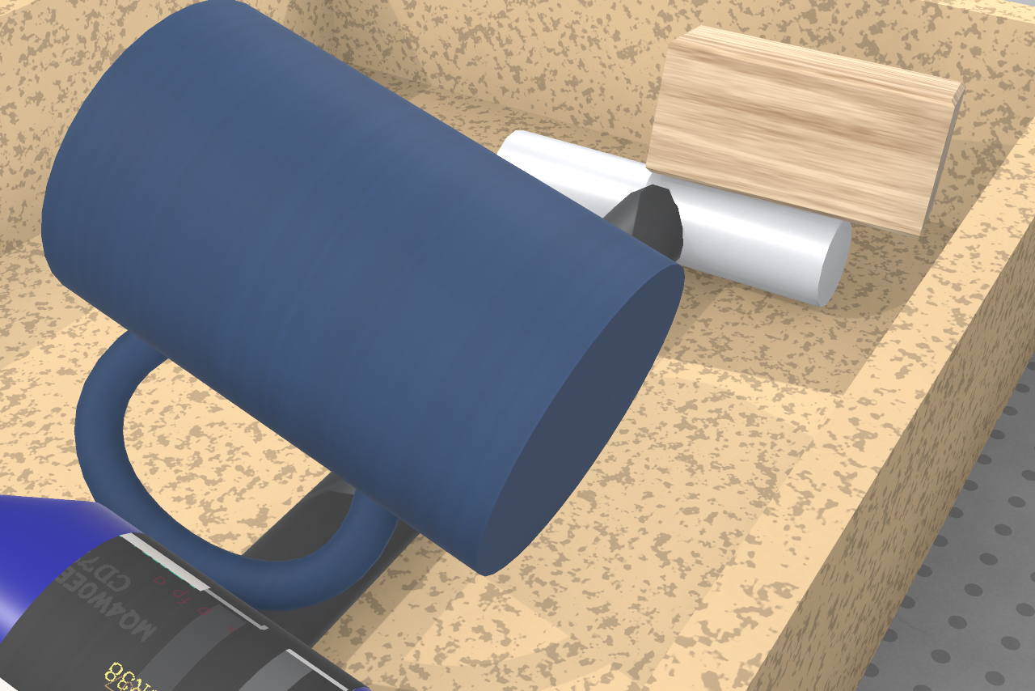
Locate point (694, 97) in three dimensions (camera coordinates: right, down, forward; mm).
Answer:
(52, -72, 421)

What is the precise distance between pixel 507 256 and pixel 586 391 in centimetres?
3.0

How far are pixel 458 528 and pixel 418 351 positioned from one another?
34mm

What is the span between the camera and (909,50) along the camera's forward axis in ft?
1.463

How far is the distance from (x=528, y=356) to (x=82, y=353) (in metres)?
0.200

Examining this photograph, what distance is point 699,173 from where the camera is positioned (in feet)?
1.405

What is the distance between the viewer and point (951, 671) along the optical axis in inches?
12.50

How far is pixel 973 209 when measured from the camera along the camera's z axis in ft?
1.093

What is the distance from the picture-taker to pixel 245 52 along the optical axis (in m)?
0.280

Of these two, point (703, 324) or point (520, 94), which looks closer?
point (703, 324)

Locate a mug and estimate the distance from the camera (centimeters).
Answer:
[343,296], 25.8 centimeters

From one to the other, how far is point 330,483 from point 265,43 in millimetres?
99

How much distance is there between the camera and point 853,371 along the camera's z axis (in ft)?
1.323

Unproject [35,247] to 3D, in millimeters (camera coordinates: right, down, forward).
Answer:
(-151, -31, 453)

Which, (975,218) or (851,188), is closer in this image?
(975,218)

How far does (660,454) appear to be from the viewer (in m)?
0.373

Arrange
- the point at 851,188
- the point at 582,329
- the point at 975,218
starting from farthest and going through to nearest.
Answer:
the point at 851,188 > the point at 975,218 > the point at 582,329

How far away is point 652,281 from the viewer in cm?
26.4
